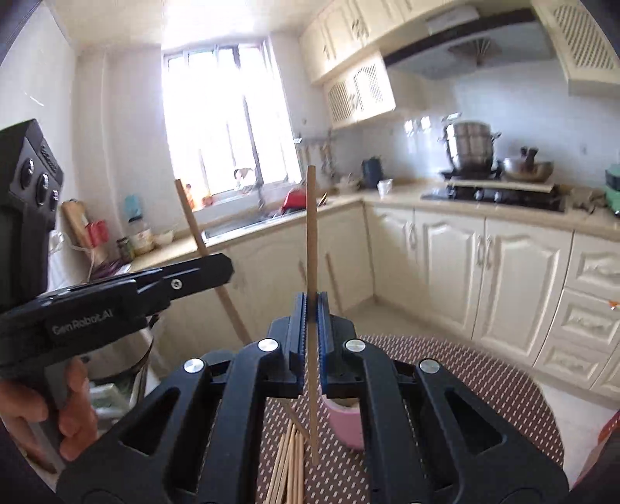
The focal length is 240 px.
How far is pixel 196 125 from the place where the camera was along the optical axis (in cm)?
151.9

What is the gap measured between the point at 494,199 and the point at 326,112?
157.9 centimetres

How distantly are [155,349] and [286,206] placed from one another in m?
1.136

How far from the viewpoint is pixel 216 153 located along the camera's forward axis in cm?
163.6

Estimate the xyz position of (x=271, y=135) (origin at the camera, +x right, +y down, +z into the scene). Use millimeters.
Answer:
(-334, -855, 1834)

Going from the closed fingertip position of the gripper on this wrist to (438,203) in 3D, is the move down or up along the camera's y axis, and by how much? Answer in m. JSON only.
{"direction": "up", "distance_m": 0.200}

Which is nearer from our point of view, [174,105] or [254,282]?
[254,282]

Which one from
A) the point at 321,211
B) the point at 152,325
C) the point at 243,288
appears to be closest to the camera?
the point at 152,325

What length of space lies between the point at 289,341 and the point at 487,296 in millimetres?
1146

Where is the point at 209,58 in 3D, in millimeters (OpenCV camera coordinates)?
(-861, -1509, 1440)

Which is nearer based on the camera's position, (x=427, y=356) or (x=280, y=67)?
(x=427, y=356)

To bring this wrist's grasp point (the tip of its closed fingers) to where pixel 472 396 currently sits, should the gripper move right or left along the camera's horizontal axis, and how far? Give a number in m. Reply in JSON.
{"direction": "right", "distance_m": 0.046}

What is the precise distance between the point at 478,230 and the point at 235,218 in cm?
151.6

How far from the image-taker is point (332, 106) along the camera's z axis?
1817 mm

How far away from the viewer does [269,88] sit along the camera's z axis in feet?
5.704

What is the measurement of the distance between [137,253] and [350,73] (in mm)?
1956

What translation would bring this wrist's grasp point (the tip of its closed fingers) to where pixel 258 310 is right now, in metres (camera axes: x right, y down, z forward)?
(-0.298, 0.368, 1.145)

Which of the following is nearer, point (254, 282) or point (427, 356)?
point (427, 356)

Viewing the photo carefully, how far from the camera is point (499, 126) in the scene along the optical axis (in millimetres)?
959

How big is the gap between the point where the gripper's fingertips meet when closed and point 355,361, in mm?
59

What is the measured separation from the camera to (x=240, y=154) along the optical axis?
5.683ft

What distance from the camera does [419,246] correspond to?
1.185 m

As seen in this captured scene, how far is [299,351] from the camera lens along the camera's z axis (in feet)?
0.252

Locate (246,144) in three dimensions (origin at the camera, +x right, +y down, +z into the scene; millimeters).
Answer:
(-515, -746, 1741)

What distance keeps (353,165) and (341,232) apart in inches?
35.70

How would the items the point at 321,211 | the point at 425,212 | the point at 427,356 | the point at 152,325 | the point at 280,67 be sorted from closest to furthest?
the point at 427,356 → the point at 152,325 → the point at 425,212 → the point at 321,211 → the point at 280,67

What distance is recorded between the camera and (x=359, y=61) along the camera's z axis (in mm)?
1344
